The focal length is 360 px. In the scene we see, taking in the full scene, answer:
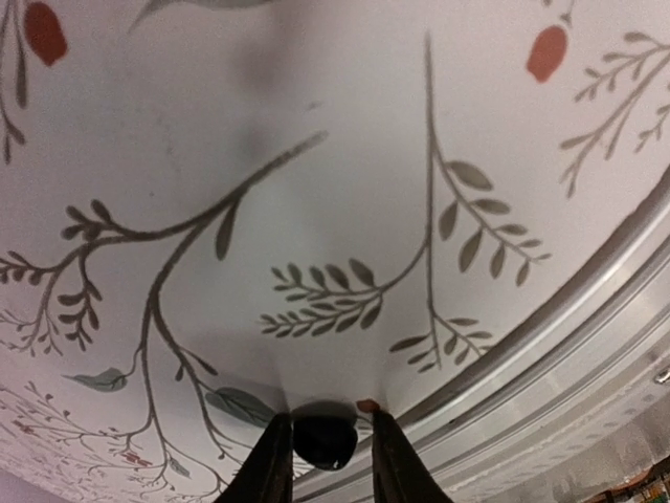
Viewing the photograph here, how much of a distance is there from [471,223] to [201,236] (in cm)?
4.3

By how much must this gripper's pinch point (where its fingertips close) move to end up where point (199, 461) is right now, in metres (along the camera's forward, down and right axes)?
(0.027, 0.035, -0.054)

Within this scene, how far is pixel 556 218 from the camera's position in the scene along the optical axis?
0.053 meters

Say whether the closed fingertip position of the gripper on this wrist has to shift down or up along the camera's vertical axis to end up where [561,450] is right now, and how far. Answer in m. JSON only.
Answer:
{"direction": "down", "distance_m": 0.046}

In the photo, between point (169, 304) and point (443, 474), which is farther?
point (443, 474)

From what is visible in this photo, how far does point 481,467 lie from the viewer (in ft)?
0.424

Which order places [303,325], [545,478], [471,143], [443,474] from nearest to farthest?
[471,143], [303,325], [443,474], [545,478]

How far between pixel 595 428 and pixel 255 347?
0.505ft

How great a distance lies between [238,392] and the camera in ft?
0.274

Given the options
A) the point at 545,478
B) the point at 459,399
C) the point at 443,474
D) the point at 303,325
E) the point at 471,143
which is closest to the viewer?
the point at 471,143

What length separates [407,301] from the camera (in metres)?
0.064

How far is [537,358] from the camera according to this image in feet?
0.255

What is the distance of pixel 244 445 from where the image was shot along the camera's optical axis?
0.107 m

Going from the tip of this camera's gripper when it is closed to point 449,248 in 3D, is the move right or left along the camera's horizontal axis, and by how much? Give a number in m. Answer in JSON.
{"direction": "right", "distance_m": 0.019}

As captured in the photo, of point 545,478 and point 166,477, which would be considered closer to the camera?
point 166,477

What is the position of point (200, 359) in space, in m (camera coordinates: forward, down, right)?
(0.075, 0.026, -0.030)

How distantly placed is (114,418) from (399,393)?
0.320 ft

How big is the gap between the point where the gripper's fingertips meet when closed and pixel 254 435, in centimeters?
2.7

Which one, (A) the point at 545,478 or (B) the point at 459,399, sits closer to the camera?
(B) the point at 459,399

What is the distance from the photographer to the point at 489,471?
13.2 cm

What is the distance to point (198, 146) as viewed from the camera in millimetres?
46

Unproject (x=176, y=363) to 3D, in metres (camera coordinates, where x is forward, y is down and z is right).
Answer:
(0.076, 0.027, -0.037)

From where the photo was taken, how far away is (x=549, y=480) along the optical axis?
0.169m

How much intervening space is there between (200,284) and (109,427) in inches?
3.85

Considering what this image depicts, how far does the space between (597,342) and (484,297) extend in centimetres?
4.7

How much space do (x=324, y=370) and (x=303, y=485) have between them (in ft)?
0.331

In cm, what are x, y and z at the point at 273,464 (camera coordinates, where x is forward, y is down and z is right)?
(6.7, 4.7, -1.3)
